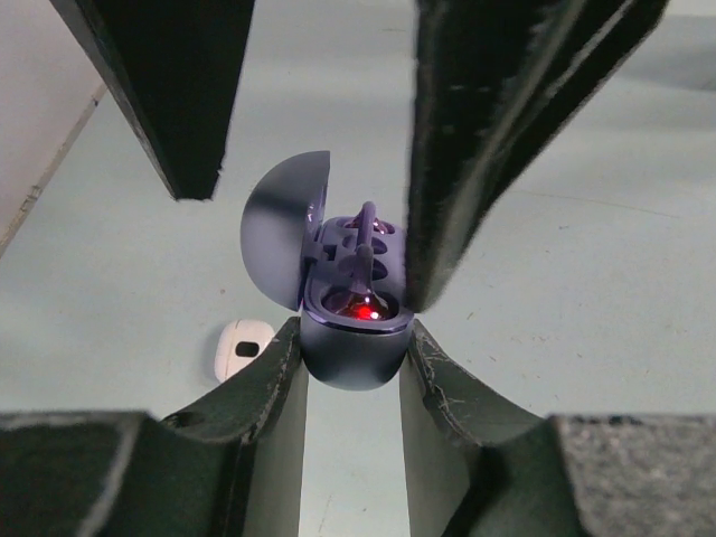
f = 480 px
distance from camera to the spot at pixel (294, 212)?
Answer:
That's 11 centimeters.
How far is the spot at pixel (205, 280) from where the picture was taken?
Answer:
43 centimeters.
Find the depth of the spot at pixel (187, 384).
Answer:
Somewhere near 39 centimeters.
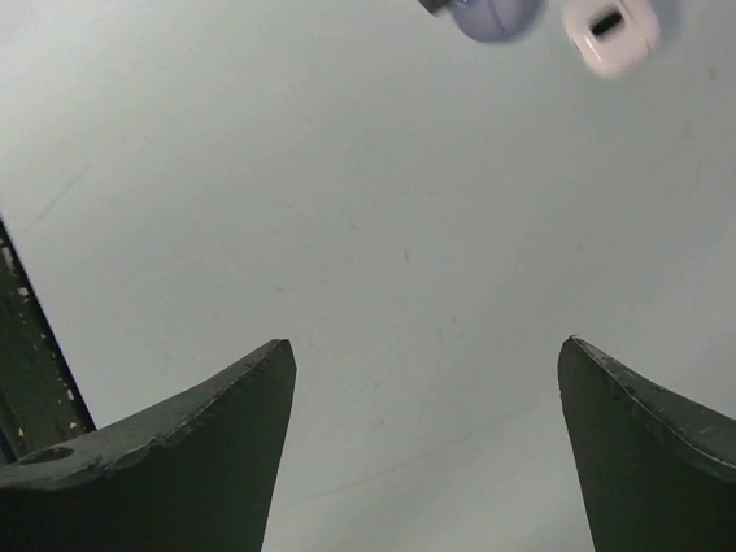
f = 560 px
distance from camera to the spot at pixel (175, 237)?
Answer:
That's 38 centimeters.
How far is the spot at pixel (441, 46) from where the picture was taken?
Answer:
34 centimeters.
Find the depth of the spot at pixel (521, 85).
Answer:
Somewhere near 33 centimeters.
